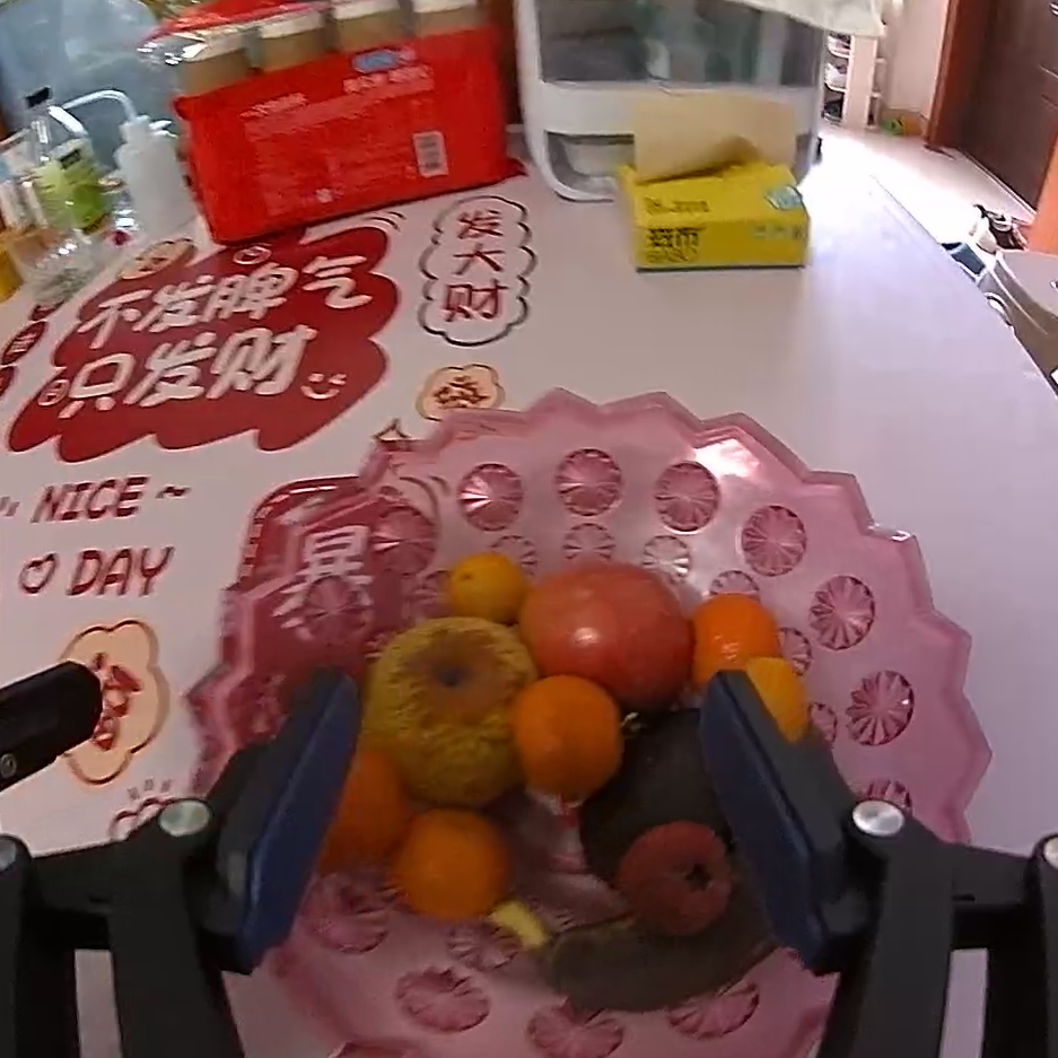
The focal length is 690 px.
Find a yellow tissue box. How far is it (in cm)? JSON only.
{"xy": [742, 215], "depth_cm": 44.8}
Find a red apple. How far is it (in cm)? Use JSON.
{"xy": [604, 622], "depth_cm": 24.0}
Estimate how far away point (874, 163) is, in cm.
226.9
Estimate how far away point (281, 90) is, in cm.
47.8
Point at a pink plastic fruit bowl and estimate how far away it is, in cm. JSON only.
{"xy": [710, 505], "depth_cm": 29.3}
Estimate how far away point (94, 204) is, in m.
0.610
